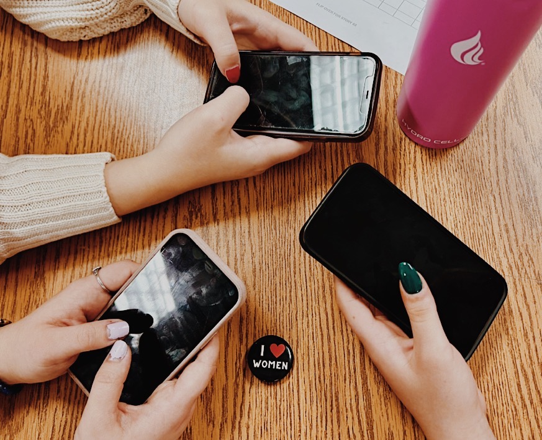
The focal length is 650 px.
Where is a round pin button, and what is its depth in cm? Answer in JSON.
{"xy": [270, 358], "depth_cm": 50.6}
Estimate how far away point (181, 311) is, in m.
0.494
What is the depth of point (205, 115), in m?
0.523
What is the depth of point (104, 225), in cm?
54.2
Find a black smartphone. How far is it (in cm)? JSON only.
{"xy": [395, 238], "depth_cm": 49.8}
